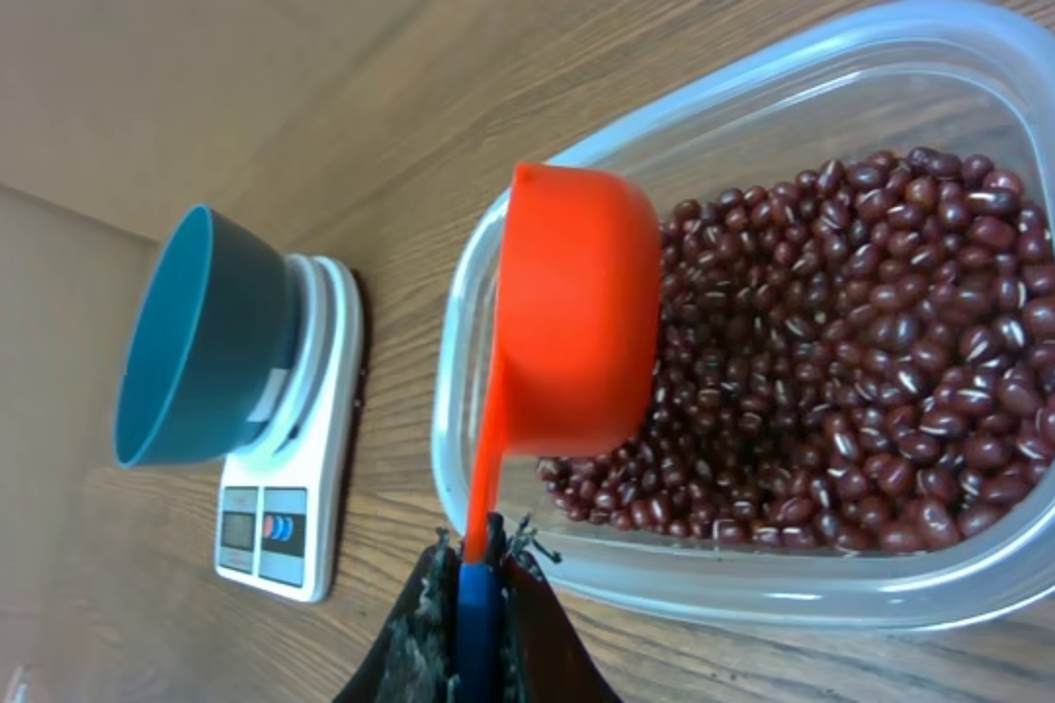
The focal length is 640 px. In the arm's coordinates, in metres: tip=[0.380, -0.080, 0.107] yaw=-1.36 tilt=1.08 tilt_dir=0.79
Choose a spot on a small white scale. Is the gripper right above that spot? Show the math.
Small white scale: at (282, 471)
Spot straight below the gripper: (675, 592)
Gap right in the image ≈ -0.299 m
Gap up in the image ≈ 0.078 m
Image right, in the arm's axes = (cos(yaw), sin(yaw)) = (cos(-1.36), sin(-1.36)) = (0.209, -0.978)
Image up, in the arm's axes = (-sin(yaw), cos(yaw)) = (0.978, 0.209)
Move = gap right · image right + gap up · image up = -0.299 · (0.209, -0.978) + 0.078 · (0.978, 0.209) = (0.014, 0.309) m
Target = tip + move = (0.380, -0.080) + (0.014, 0.309) = (0.394, 0.229) m
Distance to move = √(0.014² + 0.309²) = 0.309 m
Lined up (within 0.02 m)? 0.309 ≥ 0.02, so no
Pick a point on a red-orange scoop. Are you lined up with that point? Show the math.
Red-orange scoop: at (577, 266)
Spot straight below the gripper: (675, 592)
Gap right in the image ≈ 0.014 m (measured parallel to the ground, though from here the point appears left of the landing spot)
Gap up in the image ≈ 0.051 m
Image right, in the arm's axes = (cos(yaw), sin(yaw)) = (cos(-1.36), sin(-1.36)) = (0.209, -0.978)
Image up, in the arm's axes = (-sin(yaw), cos(yaw)) = (0.978, 0.209)
Move = gap right · image right + gap up · image up = 0.014 · (0.209, -0.978) + 0.051 · (0.978, 0.209) = (0.053, -0.003) m
Target = tip + move = (0.380, -0.080) + (0.053, -0.003) = (0.433, -0.083) m
Distance to move = √(0.053² + (-0.003)²) = 0.053 m
Lined up (within 0.02 m)? 0.053 ≥ 0.02, so no
